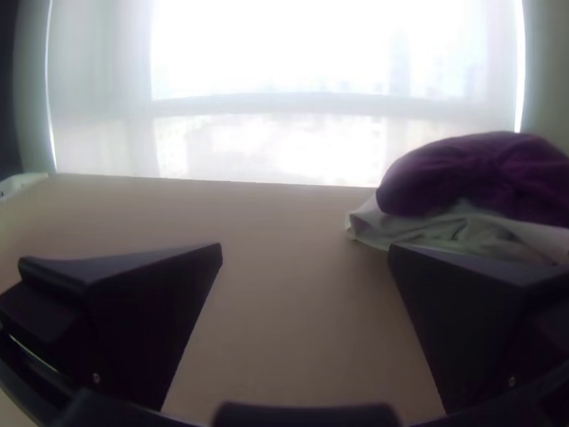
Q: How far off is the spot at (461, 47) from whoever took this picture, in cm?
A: 51.2
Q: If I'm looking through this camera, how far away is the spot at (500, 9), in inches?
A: 16.2
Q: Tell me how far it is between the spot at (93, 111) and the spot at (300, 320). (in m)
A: 1.082
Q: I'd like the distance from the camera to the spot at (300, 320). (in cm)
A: 24.8
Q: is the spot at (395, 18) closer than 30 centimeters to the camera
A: nope
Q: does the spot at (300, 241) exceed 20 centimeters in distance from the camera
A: yep
